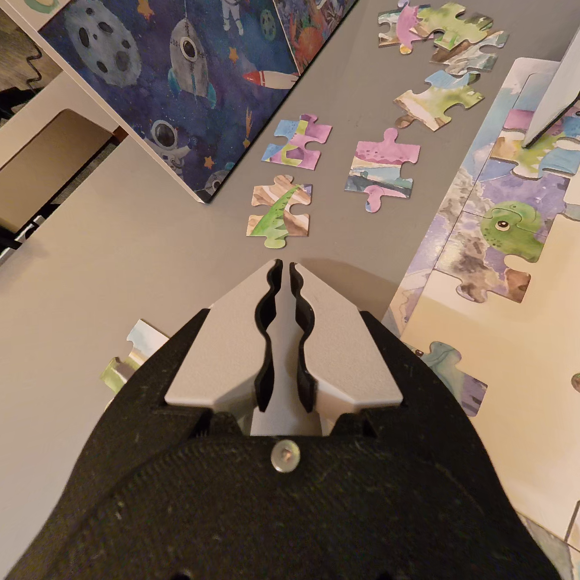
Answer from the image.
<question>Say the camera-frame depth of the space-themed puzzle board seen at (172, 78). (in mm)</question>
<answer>151</answer>
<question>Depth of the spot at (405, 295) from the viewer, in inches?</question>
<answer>5.9</answer>
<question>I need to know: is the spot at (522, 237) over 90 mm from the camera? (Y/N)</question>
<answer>Y</answer>
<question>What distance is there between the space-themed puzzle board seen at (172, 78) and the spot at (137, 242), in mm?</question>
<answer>117</answer>
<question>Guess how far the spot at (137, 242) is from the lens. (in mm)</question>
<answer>201</answer>
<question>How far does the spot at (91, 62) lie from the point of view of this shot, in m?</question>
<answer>0.123</answer>
